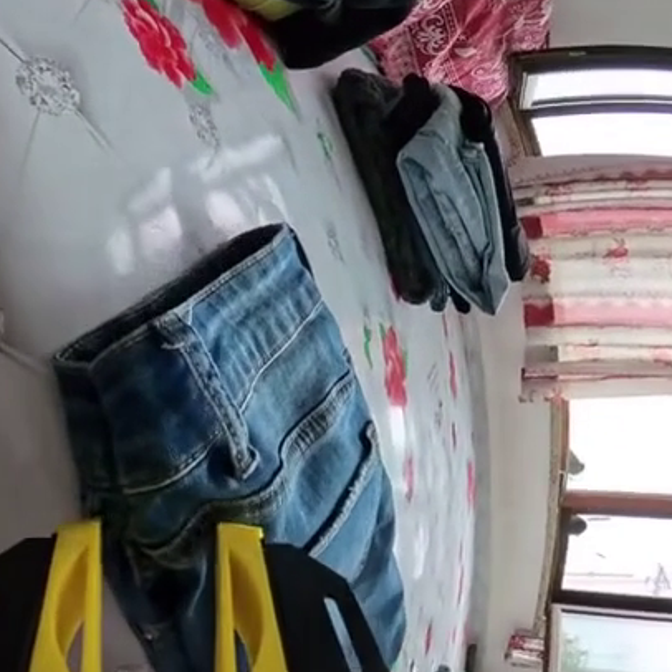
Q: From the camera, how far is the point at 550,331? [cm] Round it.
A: roughly 241 cm
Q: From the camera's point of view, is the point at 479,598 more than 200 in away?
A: no
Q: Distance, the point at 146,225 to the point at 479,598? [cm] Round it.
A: roughly 326 cm
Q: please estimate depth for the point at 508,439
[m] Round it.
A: roughly 2.66 m
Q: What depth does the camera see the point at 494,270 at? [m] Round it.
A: roughly 1.00 m
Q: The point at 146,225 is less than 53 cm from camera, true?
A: yes
